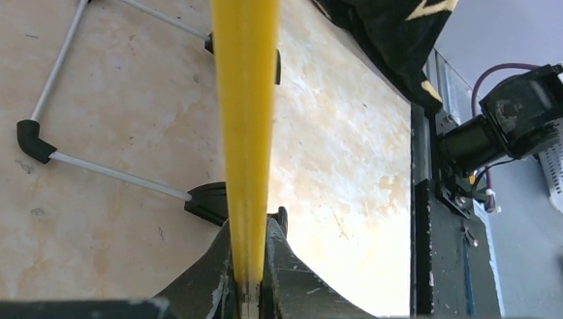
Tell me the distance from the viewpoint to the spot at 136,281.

21.7 cm

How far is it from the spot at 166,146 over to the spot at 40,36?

10.3 cm

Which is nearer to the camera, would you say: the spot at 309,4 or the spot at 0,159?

the spot at 0,159

